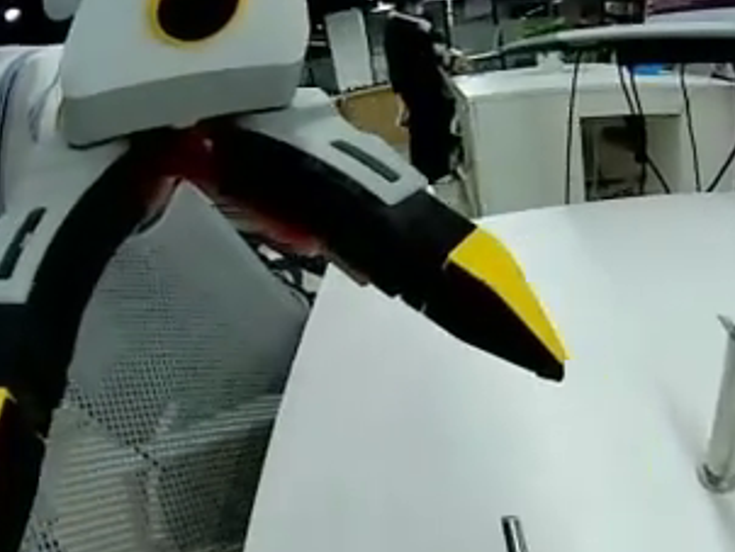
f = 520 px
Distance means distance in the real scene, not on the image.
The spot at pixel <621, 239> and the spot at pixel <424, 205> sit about 26.4cm from each other.
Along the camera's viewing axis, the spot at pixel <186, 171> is 17.5cm out.
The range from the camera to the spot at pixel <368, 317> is 33.8cm.
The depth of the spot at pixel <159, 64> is 13.0cm.
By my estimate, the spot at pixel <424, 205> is 15.6cm from the camera.
